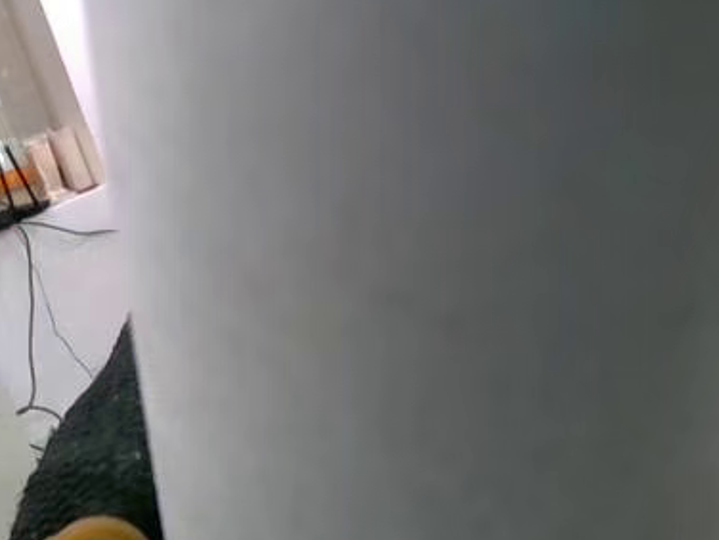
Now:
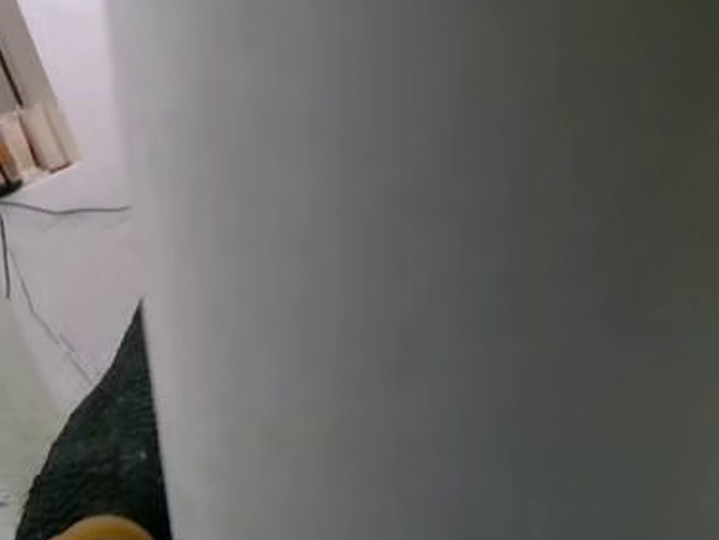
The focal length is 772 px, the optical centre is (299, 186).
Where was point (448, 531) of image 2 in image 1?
out of view
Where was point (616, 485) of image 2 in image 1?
out of view
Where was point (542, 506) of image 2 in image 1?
out of view
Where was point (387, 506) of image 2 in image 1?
out of view
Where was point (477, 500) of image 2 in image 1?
out of view
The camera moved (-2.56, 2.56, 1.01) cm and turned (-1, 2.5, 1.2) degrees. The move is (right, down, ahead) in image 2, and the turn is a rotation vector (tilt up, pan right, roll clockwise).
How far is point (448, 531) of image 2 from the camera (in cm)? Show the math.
In image 1: out of view, so can't triangulate
Depth ≈ 5.9 cm
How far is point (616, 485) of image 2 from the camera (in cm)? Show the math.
In image 1: out of view, so can't triangulate
Depth ≈ 5.6 cm
